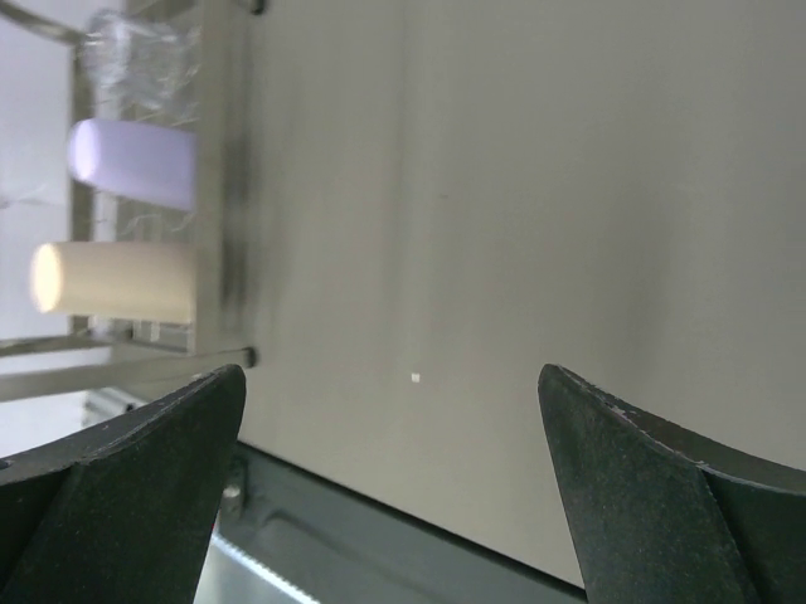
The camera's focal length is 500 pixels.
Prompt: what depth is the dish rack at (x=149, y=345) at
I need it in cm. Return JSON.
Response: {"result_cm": 66.6}

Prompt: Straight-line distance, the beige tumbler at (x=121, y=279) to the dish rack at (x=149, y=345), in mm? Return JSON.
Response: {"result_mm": 264}

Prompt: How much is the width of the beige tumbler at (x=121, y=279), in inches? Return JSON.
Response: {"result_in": 2.7}

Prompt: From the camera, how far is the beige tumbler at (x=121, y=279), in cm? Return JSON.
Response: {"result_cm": 43.3}

